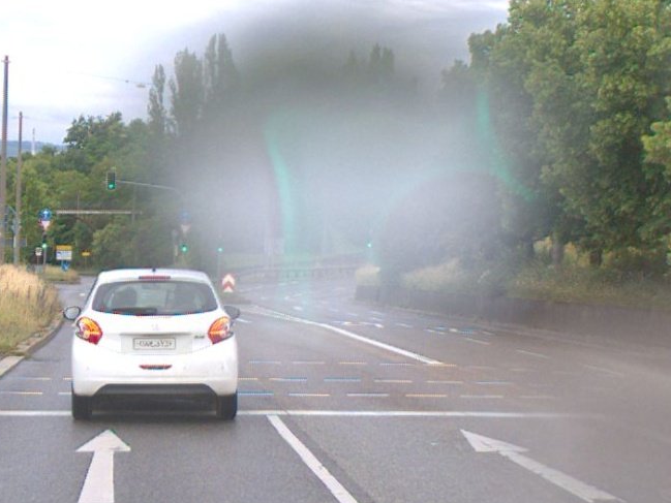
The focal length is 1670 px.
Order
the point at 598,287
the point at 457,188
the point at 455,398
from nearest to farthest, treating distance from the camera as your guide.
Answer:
the point at 455,398 < the point at 598,287 < the point at 457,188

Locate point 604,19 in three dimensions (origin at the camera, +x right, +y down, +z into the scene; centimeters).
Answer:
(663, -551, 4257)

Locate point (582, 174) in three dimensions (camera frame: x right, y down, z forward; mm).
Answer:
(6175, -1865, 42932)

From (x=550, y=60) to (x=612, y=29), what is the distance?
5.73 feet

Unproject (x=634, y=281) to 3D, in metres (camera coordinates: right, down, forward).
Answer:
(7.45, 0.73, 43.03)

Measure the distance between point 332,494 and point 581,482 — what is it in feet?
6.11

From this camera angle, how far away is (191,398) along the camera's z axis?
16.1 metres

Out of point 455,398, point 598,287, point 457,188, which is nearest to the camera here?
point 455,398

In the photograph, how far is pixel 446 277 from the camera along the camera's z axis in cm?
6829

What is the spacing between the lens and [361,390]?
65.8ft

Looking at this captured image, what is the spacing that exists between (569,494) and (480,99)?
49125 mm

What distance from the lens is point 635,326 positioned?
4158cm

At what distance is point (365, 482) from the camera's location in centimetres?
1162

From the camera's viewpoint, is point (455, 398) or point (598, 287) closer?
point (455, 398)

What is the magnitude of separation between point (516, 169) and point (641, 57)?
11002mm

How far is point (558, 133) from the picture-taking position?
4212 centimetres

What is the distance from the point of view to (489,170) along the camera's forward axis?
60299mm

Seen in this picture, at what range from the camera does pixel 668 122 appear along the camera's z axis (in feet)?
113

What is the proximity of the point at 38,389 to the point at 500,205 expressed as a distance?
42154mm

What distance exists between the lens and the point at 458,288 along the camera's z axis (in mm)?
64551

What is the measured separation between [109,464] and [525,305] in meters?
41.5
